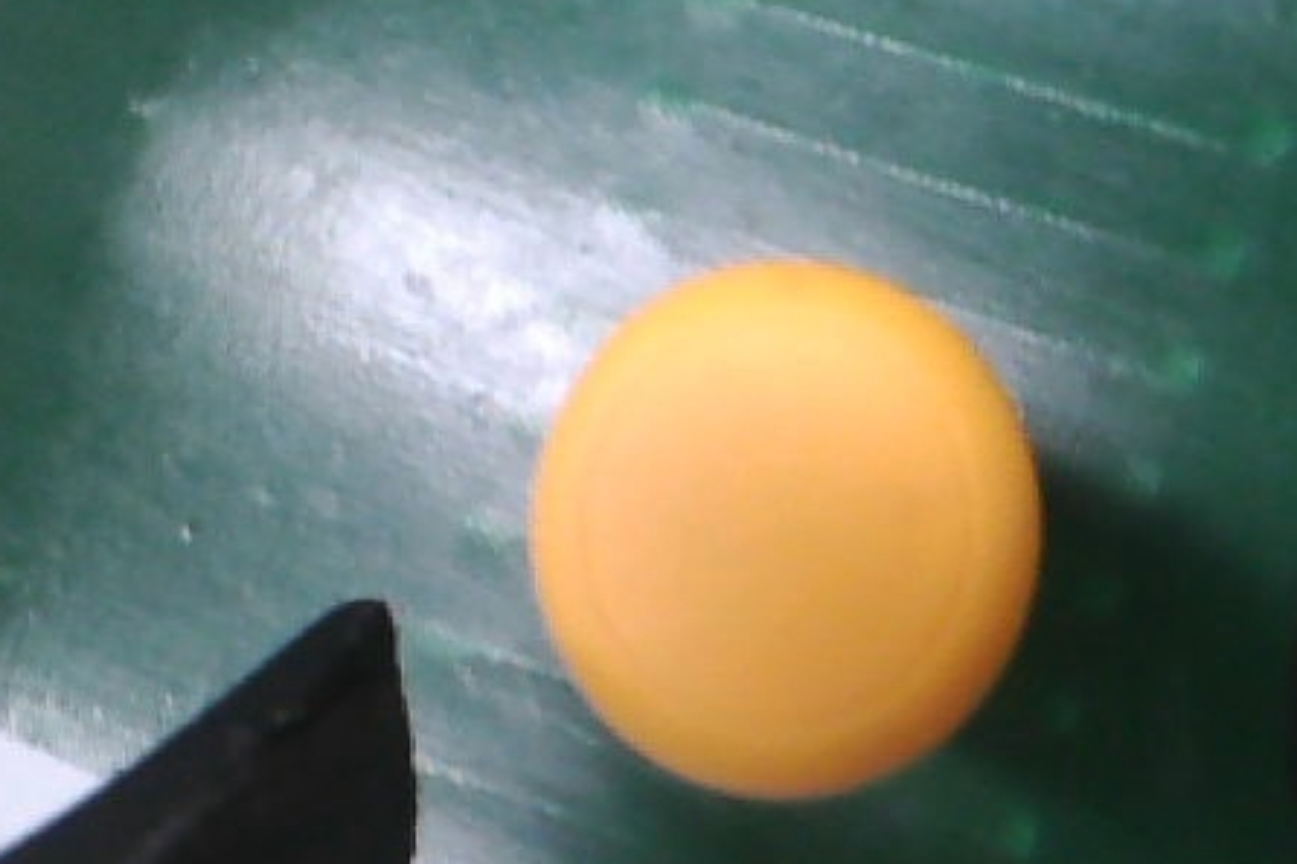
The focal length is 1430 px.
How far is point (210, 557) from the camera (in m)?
0.181
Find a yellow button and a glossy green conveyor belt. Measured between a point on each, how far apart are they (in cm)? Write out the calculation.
Yellow button: at (789, 525), depth ~ 11.4 cm
Glossy green conveyor belt: at (382, 16), depth ~ 18.9 cm
Offset in the image plane ~ 7.9 cm
Depth offset = 18.9 - 11.4 = 7.5 cm
Total distance = sqrt(offset in the image plane**2 + depth offset**2) = sqrt(7.9**2 + 7.5**2) = 10.9 cm
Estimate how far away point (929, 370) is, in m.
0.116
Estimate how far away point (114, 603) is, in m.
0.181
